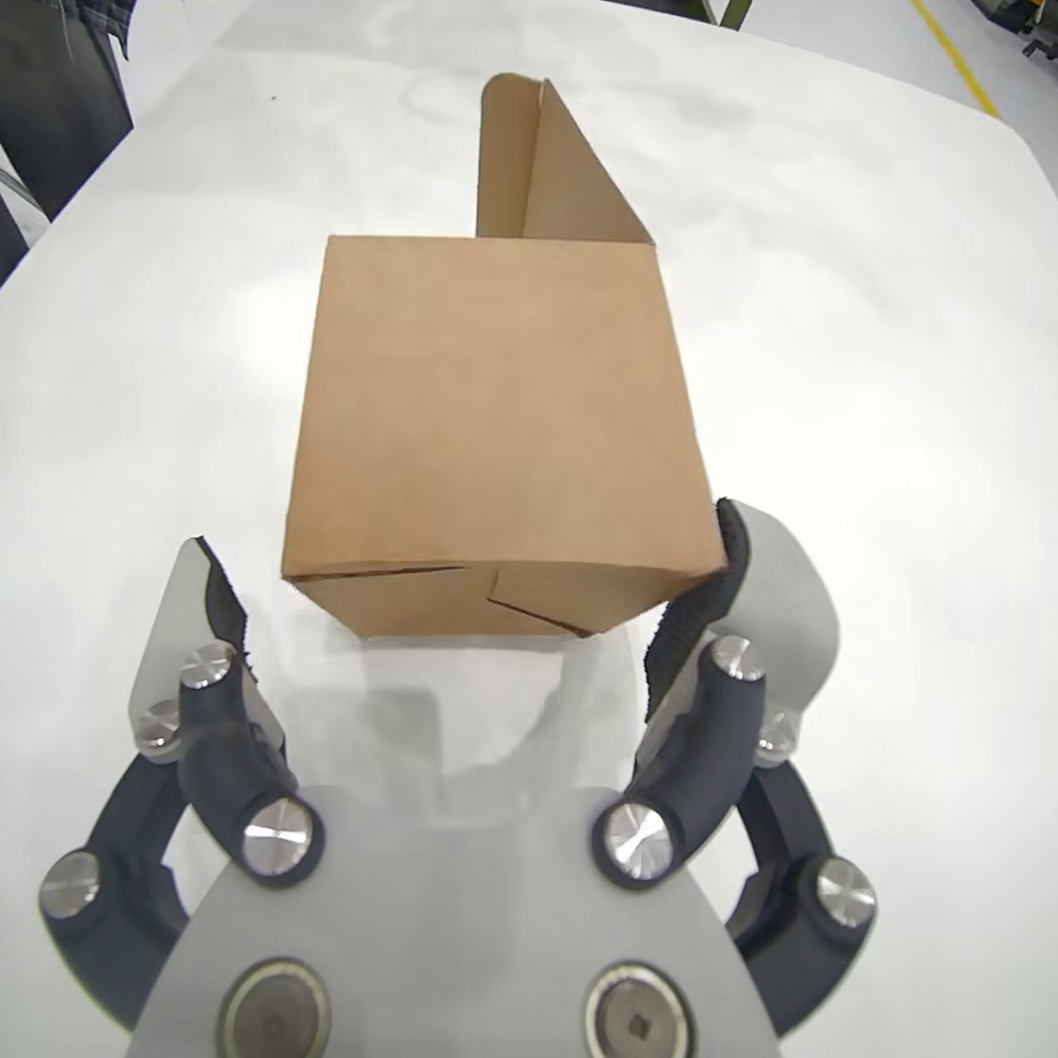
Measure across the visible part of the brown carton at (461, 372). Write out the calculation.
Actual size ≈ 8.0 cm
Endpoints: (302, 409), (670, 325)
Size in the image = √((670 − 302)² + (409 − 325)²) = 377 px
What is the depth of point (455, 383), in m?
0.10
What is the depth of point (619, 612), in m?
0.12
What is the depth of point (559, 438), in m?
0.09
